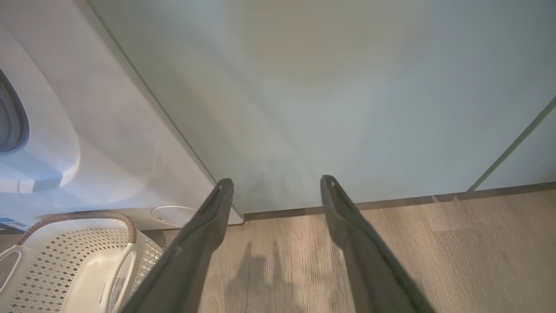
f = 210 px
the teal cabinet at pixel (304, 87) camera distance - 0.193 m
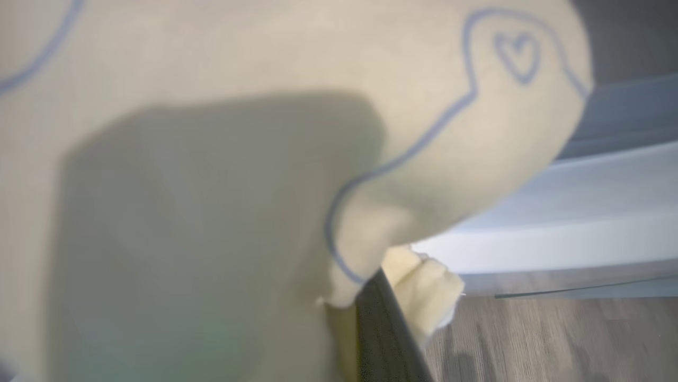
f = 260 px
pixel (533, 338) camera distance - 0.451 m
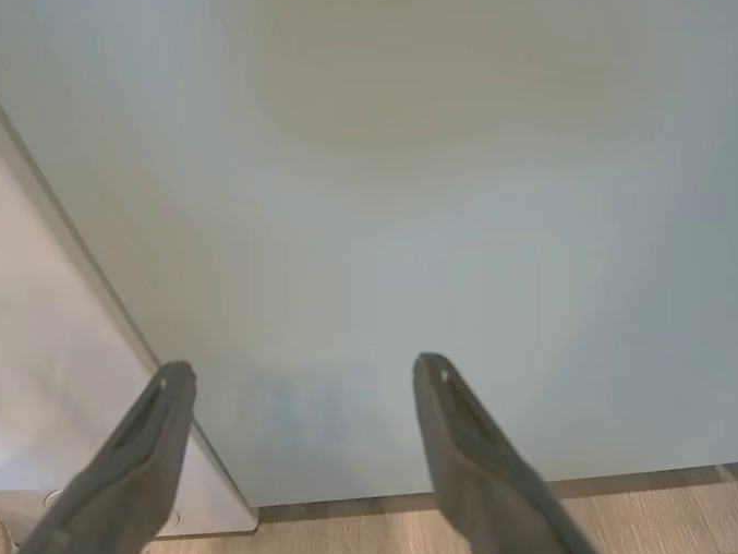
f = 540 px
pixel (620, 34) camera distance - 0.187 m
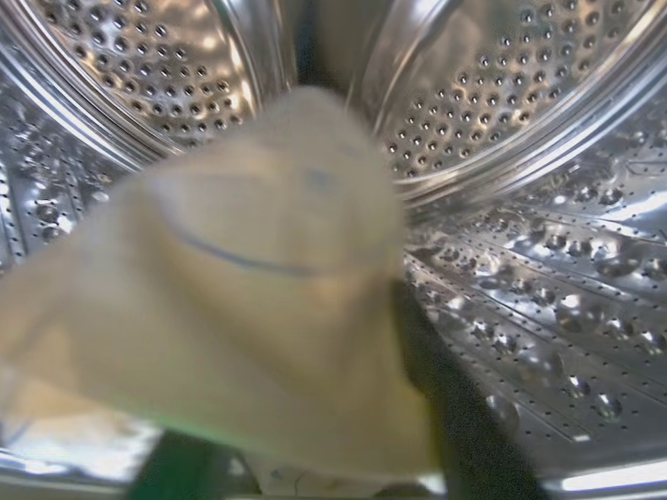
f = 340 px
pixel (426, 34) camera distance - 0.218 m
